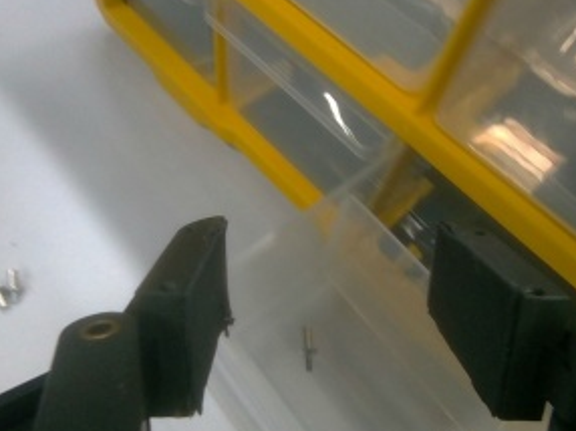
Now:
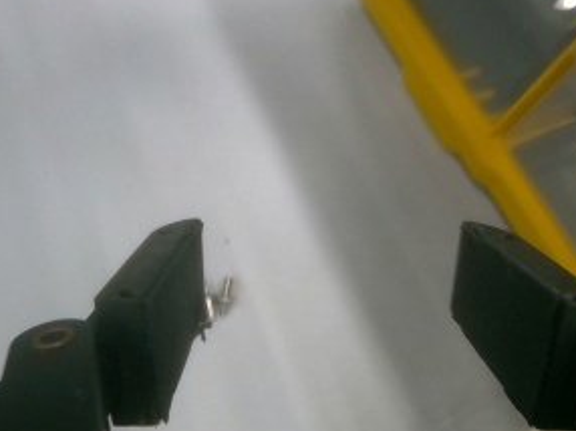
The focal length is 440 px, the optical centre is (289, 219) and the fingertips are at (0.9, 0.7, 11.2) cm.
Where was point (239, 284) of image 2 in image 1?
[28, 274]
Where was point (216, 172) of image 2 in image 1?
out of view
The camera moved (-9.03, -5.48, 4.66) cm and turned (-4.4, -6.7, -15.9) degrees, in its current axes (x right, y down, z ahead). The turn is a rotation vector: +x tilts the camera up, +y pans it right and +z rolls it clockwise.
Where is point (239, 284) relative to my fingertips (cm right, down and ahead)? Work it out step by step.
In image 1: (28, 274)
Lens distortion: small
Without the rotation = (28, 274) rotated by (4.4, 6.7, 15.9) degrees = (93, 176)
Disparity in x = 93 − 239 = -146 px
Pixels from centre = 93 − 289 = -196 px
Depth = (focal length × move right − pixels from centre × move ahead) ÷ disparity = (440 × (-9.03) − (-196) × 4.66) ÷ (-146) = (-3973.2 − (-913.36)) ÷ (-146) = -3059.84 ÷ (-146) = 21.0 cm
Right of the camera = (x − centre x) × depth ÷ focal length = (239 − 289) × 21.0 ÷ 440 = -2.4 cm
Down from the camera = (y − centre y) × depth ÷ focal length = (284 − 219) × 21.0 ÷ 440 = 3.1 cm
Offset = (right, down, depth) − fingertips = (-2.4, 3.1, 21.0) − (0.9, 0.7, 11.2) = (-3.3, 2.4, 9.8) cm
Between the fingers? no
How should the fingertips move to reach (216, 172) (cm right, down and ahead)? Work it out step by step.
In image 1: out of view, so can't triangulate
Depth ≈ 22.4 cm
Right of the camera = (x − centre x) × depth ÷ focal length = (216 − 289) × 22.4 ÷ 440 = -3.7 cm
Down from the camera = (y − centre y) × depth ÷ focal length = (172 − 219) × 22.4 ÷ 440 = -2.4 cm
Offset = (right, down, depth) − fingertips = (-3.7, -2.4, 22.4) − (0.9, 0.7, 11.2) = (-4.6, -3.1, 11.2) cm
Between the fingers? no
